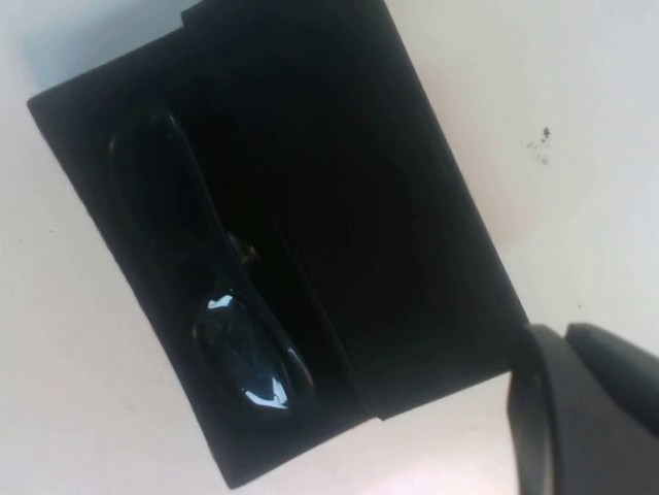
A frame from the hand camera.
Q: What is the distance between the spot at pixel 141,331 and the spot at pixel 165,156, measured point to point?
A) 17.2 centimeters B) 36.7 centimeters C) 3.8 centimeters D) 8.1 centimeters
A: D) 8.1 centimeters
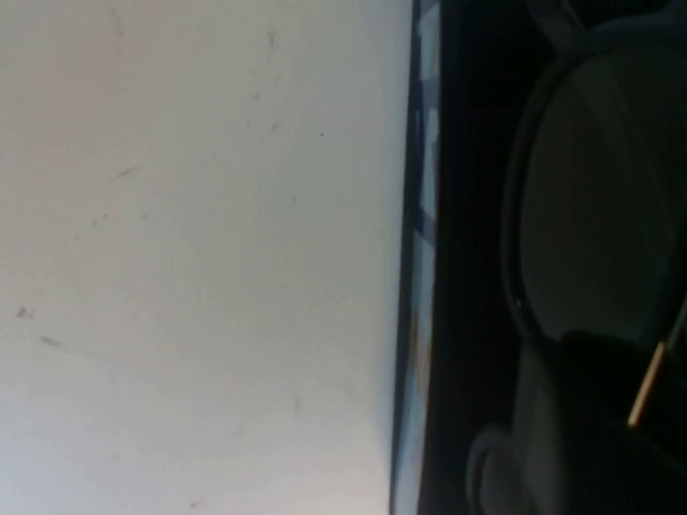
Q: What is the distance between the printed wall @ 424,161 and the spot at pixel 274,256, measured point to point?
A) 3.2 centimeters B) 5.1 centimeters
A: B) 5.1 centimeters
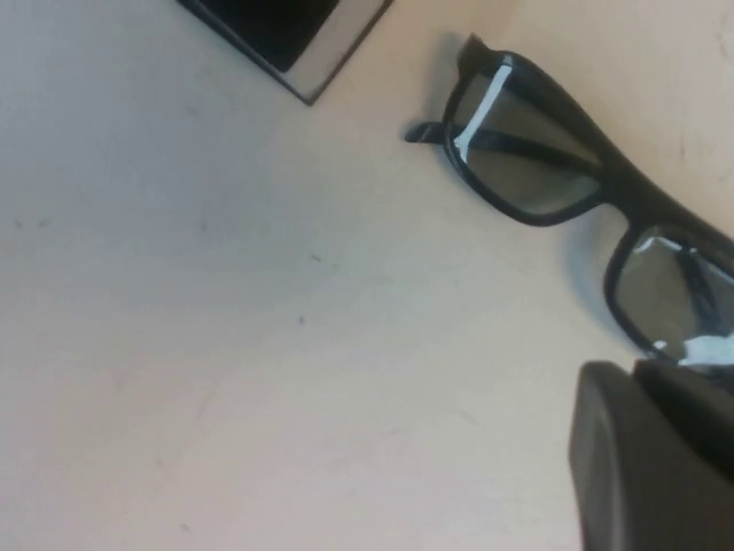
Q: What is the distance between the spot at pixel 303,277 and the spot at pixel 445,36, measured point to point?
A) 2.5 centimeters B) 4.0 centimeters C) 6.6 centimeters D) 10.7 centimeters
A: D) 10.7 centimeters
